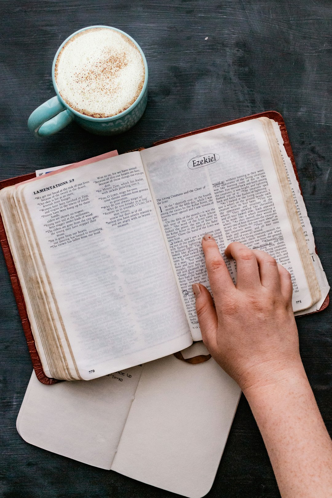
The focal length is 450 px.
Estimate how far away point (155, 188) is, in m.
0.473
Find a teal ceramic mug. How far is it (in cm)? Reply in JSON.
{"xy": [66, 114], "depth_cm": 41.7}
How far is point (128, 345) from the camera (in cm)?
47.2
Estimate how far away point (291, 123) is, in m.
0.490
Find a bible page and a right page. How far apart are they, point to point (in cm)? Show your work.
Bible page: pixel (106, 264), depth ≈ 47.2 cm
Right page: pixel (221, 204), depth ≈ 47.6 cm
Difference across the image ≈ 13.7 cm
Depth difference = 47.6 - 47.2 = 0.4 cm
Straight-line distance = √(difference across the image² + depth difference²) = √(13.7² + 0.4²) = 13.7 cm
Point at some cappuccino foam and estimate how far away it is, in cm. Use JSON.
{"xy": [99, 73], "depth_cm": 40.2}
